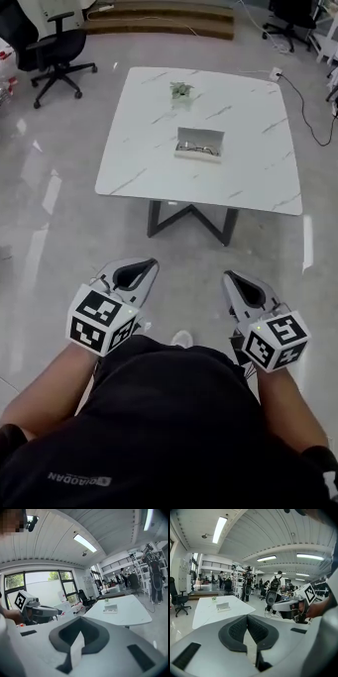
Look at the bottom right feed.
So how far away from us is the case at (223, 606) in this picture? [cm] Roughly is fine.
55 centimetres
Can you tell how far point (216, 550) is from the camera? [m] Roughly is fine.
1.81 metres
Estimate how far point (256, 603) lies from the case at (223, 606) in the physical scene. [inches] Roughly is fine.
94 inches
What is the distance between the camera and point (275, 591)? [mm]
1486 millimetres
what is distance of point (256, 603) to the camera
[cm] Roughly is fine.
285 centimetres
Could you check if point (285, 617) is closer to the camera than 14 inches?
yes
